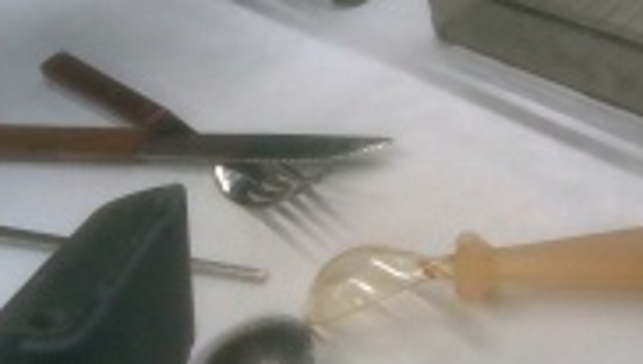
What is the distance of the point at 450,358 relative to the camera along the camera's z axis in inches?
8.60

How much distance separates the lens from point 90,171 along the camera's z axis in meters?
0.327

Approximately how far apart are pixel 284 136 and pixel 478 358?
0.123 m

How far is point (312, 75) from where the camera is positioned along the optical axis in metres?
0.341

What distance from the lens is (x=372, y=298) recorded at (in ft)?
0.790

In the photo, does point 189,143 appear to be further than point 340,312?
Yes

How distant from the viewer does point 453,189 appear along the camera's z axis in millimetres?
268

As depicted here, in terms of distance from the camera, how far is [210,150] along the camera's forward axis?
306mm

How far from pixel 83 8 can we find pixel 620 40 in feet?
1.002

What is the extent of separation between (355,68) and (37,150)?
14.2 centimetres

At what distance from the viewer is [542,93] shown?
0.961 feet

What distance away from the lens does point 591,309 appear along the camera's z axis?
0.218 m

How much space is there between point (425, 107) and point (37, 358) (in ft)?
0.823

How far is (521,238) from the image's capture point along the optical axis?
0.244 metres

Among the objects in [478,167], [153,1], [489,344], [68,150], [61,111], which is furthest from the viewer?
[153,1]

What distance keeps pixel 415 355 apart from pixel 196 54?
211 mm

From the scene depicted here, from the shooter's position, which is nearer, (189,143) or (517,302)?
(517,302)

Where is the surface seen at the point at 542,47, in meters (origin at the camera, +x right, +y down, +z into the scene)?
(0.084, -0.051, 0.287)

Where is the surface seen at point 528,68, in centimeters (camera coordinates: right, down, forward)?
(8.3, -4.5, 30.2)

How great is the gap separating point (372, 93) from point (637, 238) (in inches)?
5.35

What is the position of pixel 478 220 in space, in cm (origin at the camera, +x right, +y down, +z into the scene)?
(5.3, 1.3, 25.4)

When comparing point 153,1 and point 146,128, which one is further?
point 153,1

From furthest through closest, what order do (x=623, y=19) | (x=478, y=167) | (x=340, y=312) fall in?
(x=623, y=19), (x=478, y=167), (x=340, y=312)
